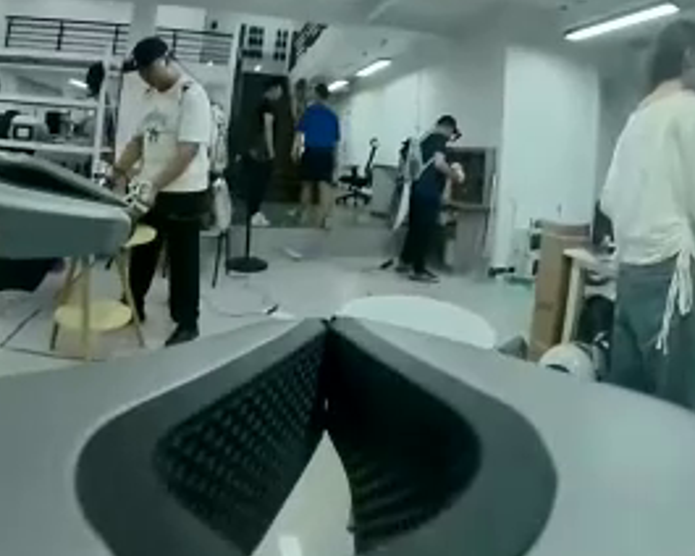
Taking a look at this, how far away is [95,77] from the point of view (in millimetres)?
2886

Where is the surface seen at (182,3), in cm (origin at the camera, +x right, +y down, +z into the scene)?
(-179.6, -277.2, 326.0)

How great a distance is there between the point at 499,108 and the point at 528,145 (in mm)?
491

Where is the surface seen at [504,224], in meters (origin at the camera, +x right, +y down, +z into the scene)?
(1.583, -0.473, 3.897)

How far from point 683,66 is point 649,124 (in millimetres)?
231

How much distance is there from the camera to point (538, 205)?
3945 millimetres

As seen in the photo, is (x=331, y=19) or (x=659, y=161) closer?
(x=659, y=161)

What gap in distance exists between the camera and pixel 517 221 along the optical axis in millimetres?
3926

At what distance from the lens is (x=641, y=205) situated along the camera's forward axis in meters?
1.01

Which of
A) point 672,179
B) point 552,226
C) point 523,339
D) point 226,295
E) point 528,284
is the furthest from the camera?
point 528,284

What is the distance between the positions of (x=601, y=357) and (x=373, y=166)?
3.71 m

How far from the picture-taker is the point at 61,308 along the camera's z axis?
6.219 feet

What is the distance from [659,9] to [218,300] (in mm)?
4115

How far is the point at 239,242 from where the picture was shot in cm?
417.7

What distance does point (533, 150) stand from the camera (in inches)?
148.27

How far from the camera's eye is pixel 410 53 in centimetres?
442.6

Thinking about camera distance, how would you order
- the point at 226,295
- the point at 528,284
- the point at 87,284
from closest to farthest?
1. the point at 87,284
2. the point at 226,295
3. the point at 528,284

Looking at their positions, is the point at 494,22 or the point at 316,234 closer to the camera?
the point at 494,22

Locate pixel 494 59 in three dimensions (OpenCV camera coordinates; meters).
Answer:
(1.591, -2.164, 3.544)

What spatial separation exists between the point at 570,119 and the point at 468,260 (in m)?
1.92

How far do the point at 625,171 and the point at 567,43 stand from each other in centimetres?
365.7

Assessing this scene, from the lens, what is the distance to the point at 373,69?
4359mm

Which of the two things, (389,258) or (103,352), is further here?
(389,258)
